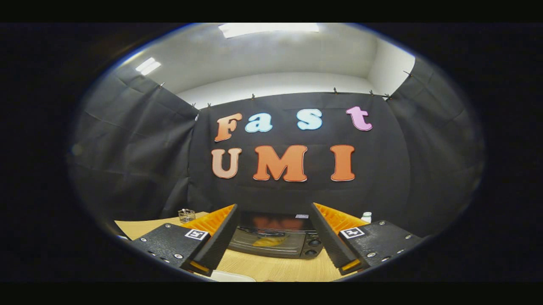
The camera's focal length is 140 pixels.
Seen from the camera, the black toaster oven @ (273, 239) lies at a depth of 34.4cm.
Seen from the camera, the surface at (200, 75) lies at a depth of 168.1cm.
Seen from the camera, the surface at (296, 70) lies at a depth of 178.0cm.
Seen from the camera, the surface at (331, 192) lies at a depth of 80.6cm.
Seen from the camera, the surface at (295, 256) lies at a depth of 32.7cm.
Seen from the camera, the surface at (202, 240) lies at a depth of 6.4cm.
